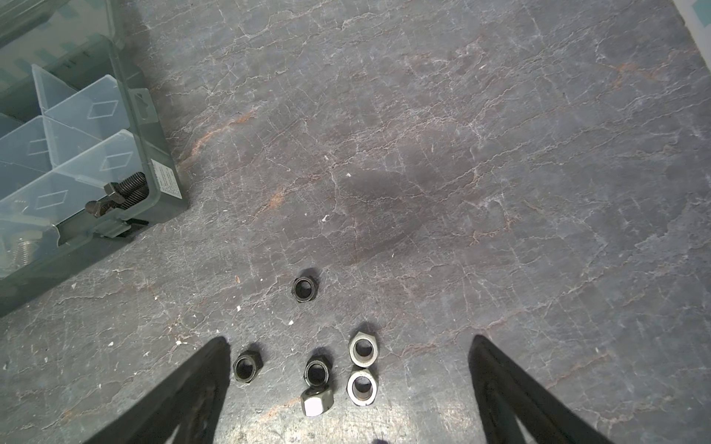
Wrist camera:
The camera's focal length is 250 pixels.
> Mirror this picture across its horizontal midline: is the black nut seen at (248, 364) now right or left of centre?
left
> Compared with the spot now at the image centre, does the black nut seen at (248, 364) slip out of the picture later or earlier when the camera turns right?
earlier
